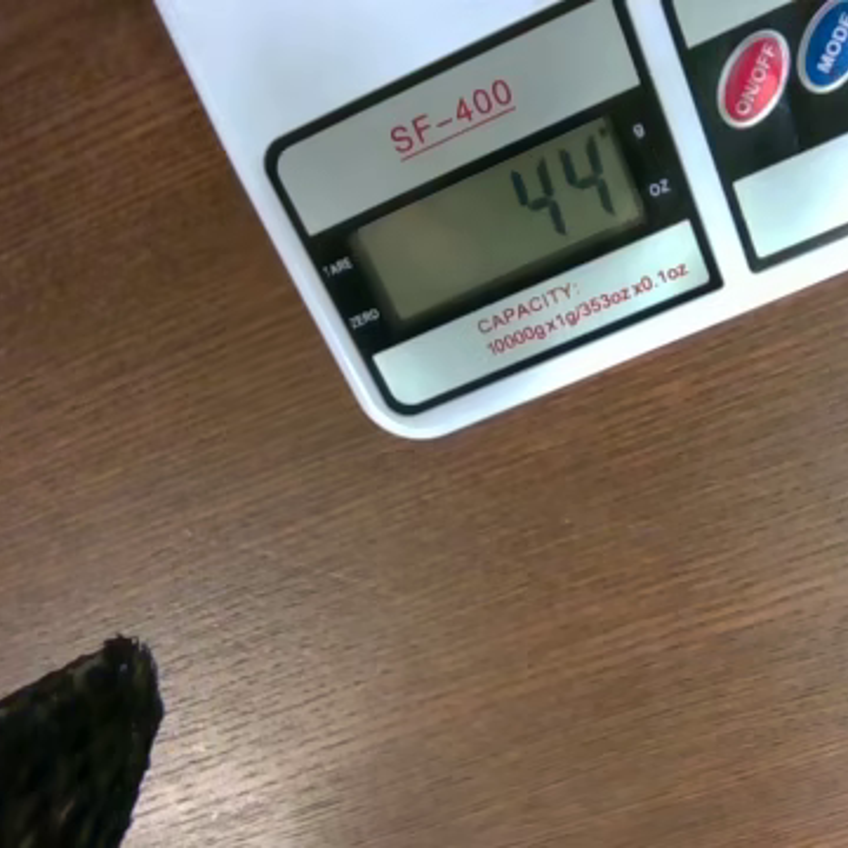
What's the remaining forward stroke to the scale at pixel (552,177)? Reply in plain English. The scale is 72 mm ahead.
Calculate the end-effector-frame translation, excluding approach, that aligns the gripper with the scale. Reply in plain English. Jog 5 mm right and 52 mm up.
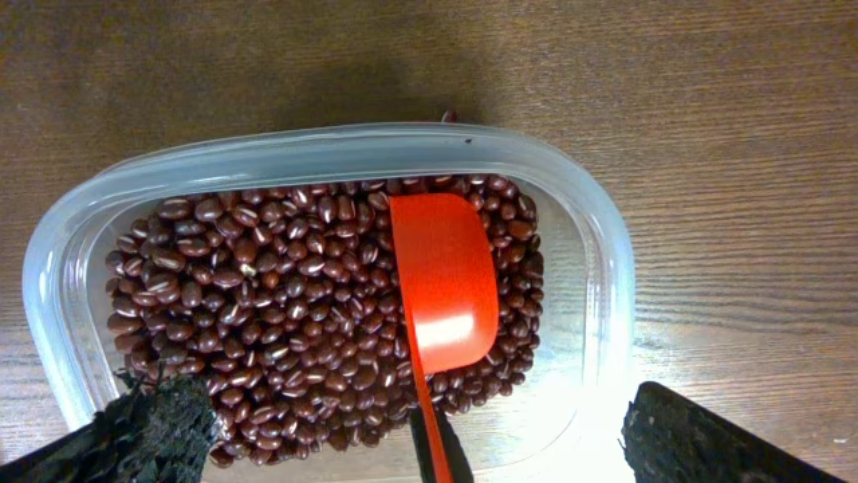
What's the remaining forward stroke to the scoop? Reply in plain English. The scoop is 38 mm ahead.
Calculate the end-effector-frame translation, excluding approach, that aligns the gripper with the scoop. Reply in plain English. Jog 7 mm right and 6 mm up.
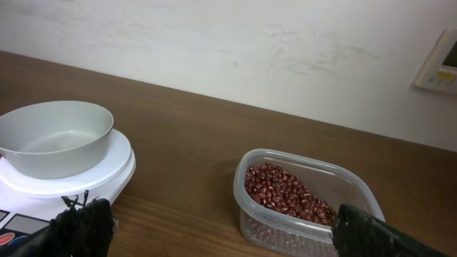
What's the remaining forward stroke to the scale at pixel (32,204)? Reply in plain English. The scale at pixel (32,204) is 115 mm ahead.
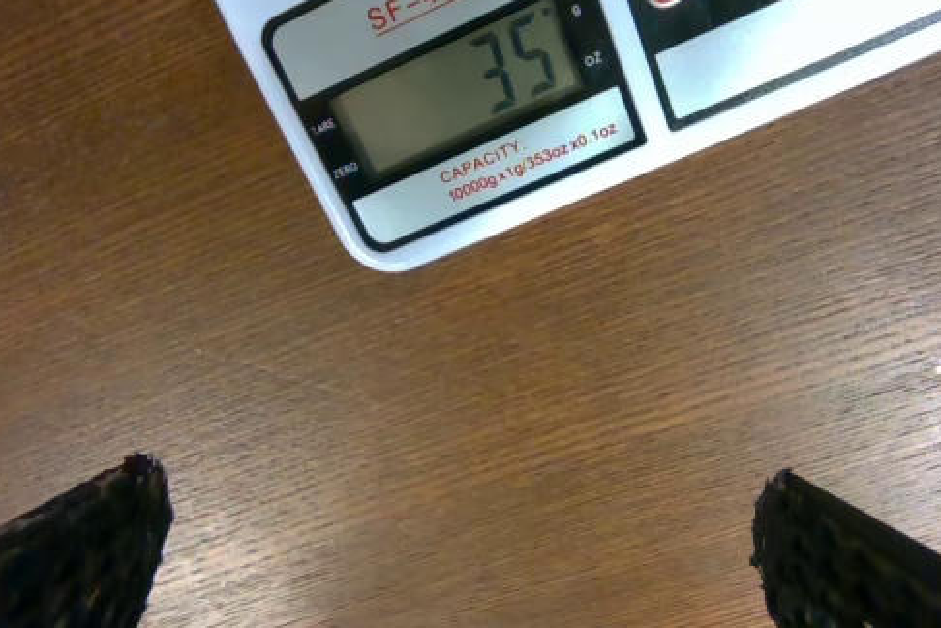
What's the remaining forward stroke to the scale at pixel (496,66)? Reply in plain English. The scale is 71 mm ahead.
